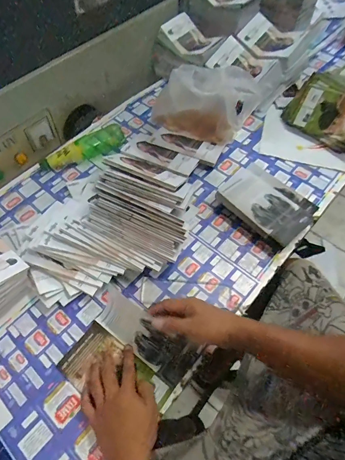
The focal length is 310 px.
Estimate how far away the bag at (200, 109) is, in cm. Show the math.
Endpoints: (154, 103), (259, 103)
Physical size: about 24.6 cm
Apparent size = 259 - 154 = 105 px
Depth = focal length * physical size / apparent size = 310 * 24.6 / 105 = 72.6 cm
